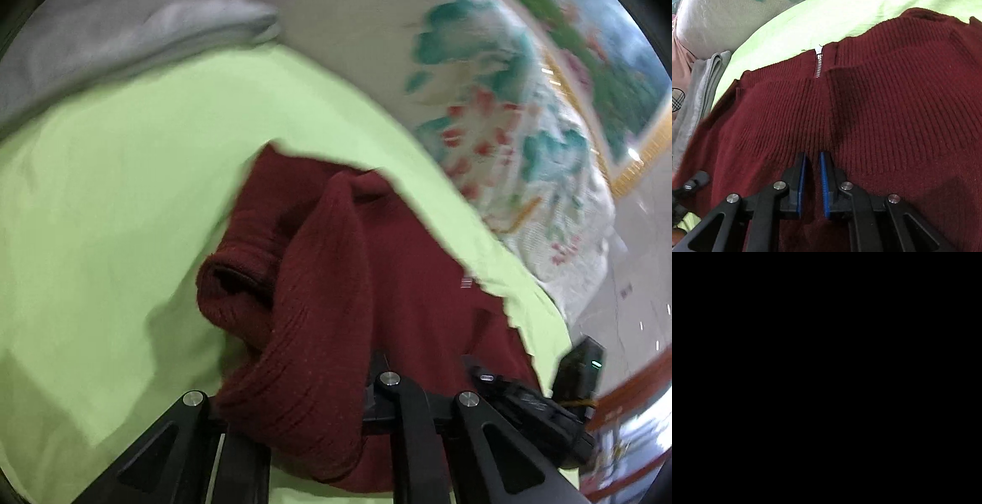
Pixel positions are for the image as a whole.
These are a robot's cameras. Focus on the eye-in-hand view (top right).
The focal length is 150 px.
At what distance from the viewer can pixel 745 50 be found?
35.8 cm

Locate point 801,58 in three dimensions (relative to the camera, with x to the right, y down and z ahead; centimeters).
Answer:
(-2.9, -7.7, 16.5)

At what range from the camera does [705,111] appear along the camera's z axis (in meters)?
0.382

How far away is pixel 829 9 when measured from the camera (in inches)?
8.60

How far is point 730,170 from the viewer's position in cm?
14.4

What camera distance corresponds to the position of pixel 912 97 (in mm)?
99

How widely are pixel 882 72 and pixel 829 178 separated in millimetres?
91

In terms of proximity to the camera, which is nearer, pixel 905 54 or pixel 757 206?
pixel 757 206

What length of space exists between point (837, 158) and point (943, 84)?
0.323ft

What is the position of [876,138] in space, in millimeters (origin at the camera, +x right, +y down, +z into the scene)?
(33, 9, 102)

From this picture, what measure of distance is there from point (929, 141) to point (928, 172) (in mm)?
20

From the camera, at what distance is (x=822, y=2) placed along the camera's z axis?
0.785 feet

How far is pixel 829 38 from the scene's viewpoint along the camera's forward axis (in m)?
0.191

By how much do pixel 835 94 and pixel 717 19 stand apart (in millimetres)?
499

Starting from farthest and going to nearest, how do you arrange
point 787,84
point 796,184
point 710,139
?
1. point 710,139
2. point 787,84
3. point 796,184

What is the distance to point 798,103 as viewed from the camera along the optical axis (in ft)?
0.452

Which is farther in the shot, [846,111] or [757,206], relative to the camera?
[846,111]

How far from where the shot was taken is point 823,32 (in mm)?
203

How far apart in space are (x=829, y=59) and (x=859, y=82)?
43 millimetres

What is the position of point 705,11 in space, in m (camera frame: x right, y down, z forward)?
(-0.379, -0.359, 0.270)

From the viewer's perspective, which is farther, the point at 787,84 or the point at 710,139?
the point at 710,139

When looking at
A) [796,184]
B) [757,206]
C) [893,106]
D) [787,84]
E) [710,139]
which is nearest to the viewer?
[757,206]

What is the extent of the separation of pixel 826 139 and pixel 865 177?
0.135ft
